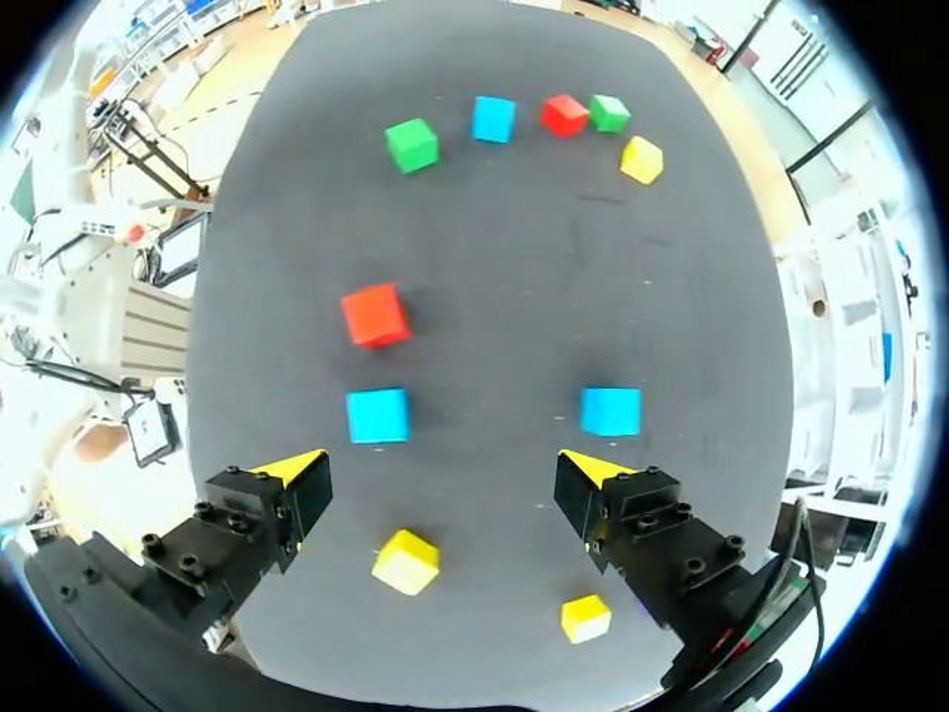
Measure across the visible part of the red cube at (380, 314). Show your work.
Actual size ≈ 3.5 cm
Edge pixels: (347, 324), (404, 308)
Apparent size = sqrt((404 - 347)^2 + (324 - 308)^2) = 59 px
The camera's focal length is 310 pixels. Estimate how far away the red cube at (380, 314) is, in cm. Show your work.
Distance from the camera = focal length * actual size / apparent size = 310 * 3.5 / 59 = 18.4 cm
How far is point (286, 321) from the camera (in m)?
0.207
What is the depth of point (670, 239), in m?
0.222
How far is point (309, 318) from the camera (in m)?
0.207
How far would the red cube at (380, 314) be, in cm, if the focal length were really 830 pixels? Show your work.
Distance from the camera = focal length * actual size / apparent size = 830 * 3.5 / 59 = 49.2 cm
